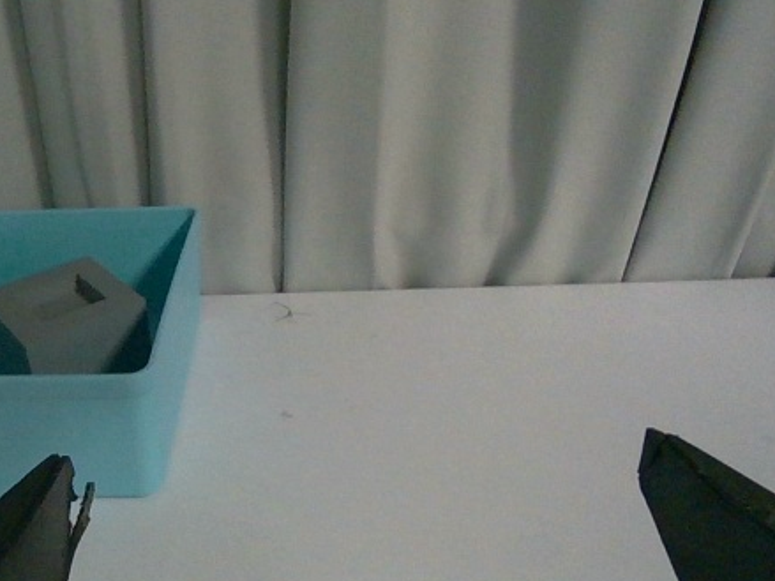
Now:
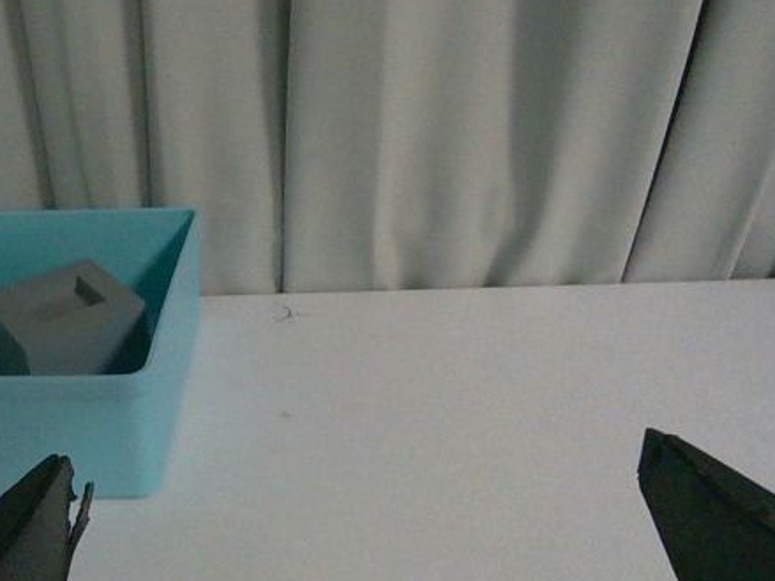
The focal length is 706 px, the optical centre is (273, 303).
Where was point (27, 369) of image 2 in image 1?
[28, 368]
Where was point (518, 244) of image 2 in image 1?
[518, 243]
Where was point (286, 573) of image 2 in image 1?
[288, 572]
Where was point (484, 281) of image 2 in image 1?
[485, 280]
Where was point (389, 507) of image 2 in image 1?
[390, 507]
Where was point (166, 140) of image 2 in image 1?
[166, 139]
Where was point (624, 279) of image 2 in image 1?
[625, 278]
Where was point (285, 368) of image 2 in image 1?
[285, 367]
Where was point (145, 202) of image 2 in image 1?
[145, 201]
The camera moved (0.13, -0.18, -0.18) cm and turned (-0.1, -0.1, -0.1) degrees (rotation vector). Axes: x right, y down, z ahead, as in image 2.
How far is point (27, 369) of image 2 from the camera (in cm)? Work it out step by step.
In image 1: (28, 368)
Lens distortion: small
With the camera's turn undone = (28, 368) rotated by (0.1, 0.1, 0.1) degrees = (29, 366)
Parallax in y = 366 - 369 = -3 px, too small to triangulate
Depth ≈ 47.2 cm
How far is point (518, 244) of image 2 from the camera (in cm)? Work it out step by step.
In image 1: (518, 243)
Lens distortion: small
With the camera's turn undone = (518, 243) rotated by (0.1, 0.1, 0.1) degrees = (520, 242)
Parallax in x = 520 - 518 = 2 px, too small to triangulate
Depth ≈ 66.4 cm
